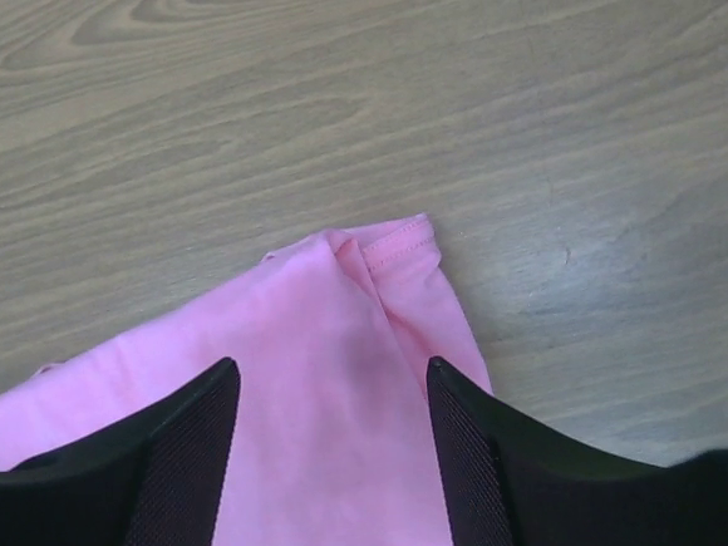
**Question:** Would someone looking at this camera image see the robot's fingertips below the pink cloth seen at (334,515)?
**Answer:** no

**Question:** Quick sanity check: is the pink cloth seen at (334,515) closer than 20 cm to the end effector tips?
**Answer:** yes

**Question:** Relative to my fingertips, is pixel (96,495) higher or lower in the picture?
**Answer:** lower

